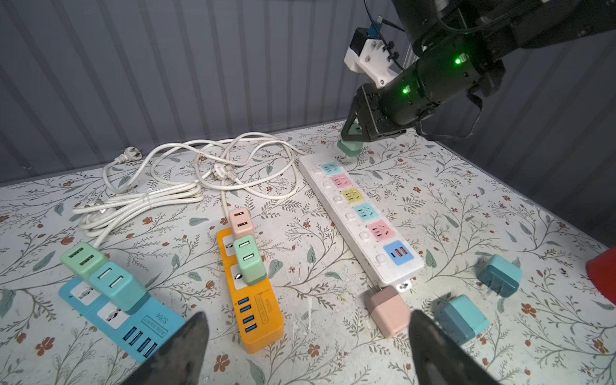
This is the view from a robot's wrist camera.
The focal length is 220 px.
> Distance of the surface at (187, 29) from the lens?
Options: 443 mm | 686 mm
443 mm
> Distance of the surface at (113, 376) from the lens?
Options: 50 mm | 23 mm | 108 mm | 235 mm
235 mm
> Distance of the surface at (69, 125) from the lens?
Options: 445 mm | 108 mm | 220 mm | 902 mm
445 mm
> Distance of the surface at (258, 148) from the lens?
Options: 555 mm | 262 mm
555 mm
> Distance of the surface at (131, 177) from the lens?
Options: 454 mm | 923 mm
454 mm
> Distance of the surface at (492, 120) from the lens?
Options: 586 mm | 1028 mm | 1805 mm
586 mm
